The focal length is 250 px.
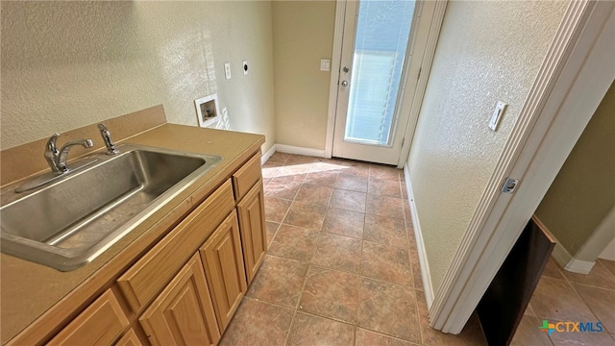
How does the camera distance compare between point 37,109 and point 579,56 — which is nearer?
point 579,56

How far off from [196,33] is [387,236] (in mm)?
1929

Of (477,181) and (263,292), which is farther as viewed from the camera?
(263,292)

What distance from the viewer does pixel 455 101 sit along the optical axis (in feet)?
4.86

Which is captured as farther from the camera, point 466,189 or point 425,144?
point 425,144

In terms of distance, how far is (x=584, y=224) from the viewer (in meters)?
1.58

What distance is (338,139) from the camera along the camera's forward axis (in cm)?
295

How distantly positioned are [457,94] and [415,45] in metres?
1.12

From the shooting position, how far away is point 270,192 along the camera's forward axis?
241 cm

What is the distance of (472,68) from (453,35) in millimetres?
676

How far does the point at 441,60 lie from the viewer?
2000 millimetres

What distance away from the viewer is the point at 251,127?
2.47m

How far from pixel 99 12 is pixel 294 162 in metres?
2.16

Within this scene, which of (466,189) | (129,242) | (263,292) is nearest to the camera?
(129,242)

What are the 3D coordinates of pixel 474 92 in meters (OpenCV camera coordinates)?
(0.82, -0.39, 1.22)

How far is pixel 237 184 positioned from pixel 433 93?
5.98ft

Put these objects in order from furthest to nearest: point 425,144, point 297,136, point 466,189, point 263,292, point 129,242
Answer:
1. point 297,136
2. point 425,144
3. point 263,292
4. point 466,189
5. point 129,242

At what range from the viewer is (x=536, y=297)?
1519 millimetres

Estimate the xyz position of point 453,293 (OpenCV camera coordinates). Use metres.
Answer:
(0.68, 0.56, 1.16)

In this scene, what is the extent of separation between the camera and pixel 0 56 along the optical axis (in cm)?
75

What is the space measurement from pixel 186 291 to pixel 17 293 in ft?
1.42

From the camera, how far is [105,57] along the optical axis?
105cm

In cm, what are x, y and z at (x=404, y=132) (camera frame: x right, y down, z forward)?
(105, -45, 272)
